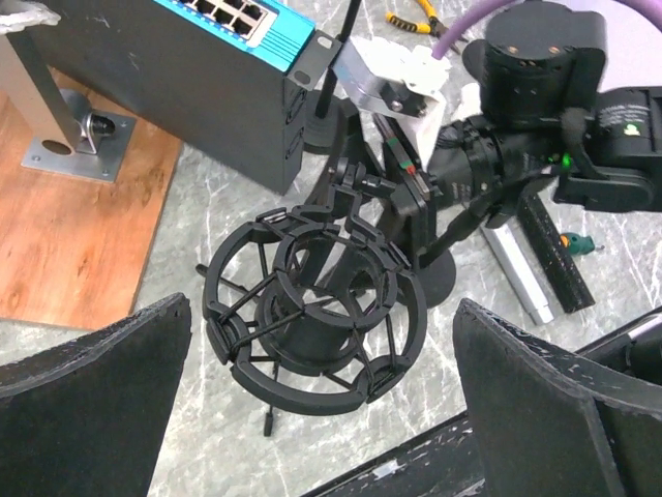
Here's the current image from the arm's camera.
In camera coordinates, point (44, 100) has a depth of 16 inches.
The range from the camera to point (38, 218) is 19 inches.
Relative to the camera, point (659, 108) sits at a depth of 11 inches.
